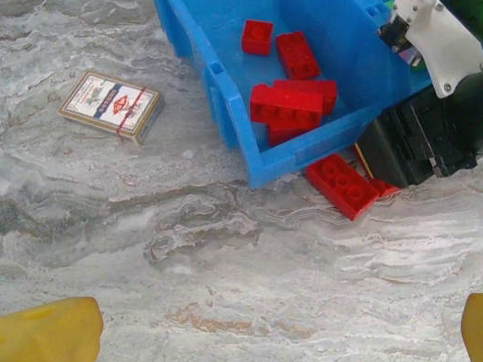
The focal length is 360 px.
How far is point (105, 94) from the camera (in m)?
0.371
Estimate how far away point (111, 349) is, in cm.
28.8
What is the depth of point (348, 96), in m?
0.375
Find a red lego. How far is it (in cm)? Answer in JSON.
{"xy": [342, 184], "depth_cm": 33.4}
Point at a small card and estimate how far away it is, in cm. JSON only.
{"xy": [111, 103], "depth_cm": 36.7}
